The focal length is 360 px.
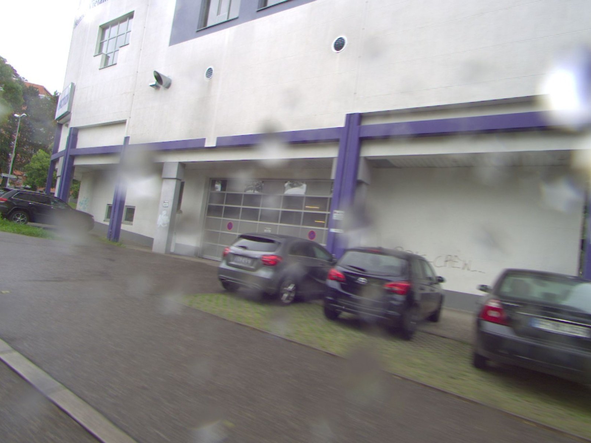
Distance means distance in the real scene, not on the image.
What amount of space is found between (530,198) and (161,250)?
613 inches

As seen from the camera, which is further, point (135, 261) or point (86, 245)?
point (86, 245)

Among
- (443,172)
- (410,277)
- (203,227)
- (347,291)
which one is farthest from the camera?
(203,227)

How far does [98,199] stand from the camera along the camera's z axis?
1008 inches

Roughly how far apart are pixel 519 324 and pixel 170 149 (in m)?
16.9

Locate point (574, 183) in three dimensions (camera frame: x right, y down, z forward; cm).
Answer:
(806, -105, 1042)

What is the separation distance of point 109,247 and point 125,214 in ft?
23.6

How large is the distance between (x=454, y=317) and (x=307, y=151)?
750cm

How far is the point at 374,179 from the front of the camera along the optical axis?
45.9 ft

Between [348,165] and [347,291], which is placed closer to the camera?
[347,291]

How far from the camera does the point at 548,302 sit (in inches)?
165

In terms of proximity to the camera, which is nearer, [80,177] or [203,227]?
[203,227]

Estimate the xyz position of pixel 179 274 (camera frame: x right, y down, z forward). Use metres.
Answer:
(-3.36, 1.49, 10.61)

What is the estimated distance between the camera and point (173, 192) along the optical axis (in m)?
18.1

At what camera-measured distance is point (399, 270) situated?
6.06 meters

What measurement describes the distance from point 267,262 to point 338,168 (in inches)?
232

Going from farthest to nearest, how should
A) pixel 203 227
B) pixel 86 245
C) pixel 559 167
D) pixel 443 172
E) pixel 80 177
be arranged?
1. pixel 80 177
2. pixel 203 227
3. pixel 86 245
4. pixel 443 172
5. pixel 559 167

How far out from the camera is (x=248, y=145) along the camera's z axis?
49.1ft

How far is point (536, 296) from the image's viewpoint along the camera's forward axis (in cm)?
430

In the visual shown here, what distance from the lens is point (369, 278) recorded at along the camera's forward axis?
635 centimetres

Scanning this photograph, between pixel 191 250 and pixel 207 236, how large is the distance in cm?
111

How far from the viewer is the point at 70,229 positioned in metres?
19.7

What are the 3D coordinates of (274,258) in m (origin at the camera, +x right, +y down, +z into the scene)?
(-0.42, 0.74, 7.53)
